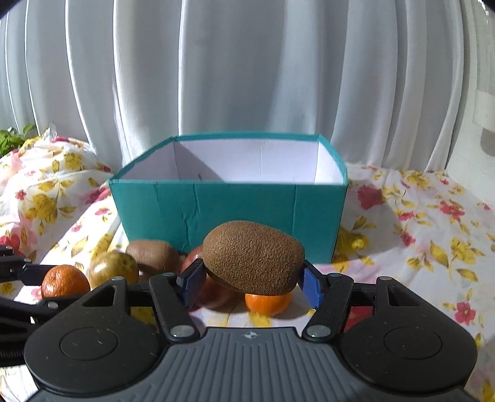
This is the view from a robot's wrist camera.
[INFO] further back: the floral cloth at pixel (415, 228) or the red apple at pixel (213, 295): The floral cloth
[INFO] est. length of the brown kiwi at pixel (250, 257): 6 cm
[INFO] farther of the brown kiwi at pixel (250, 257) and the teal box at pixel (189, 185): The teal box
[INFO] the brown kiwi at pixel (250, 257) physical width: 4 cm
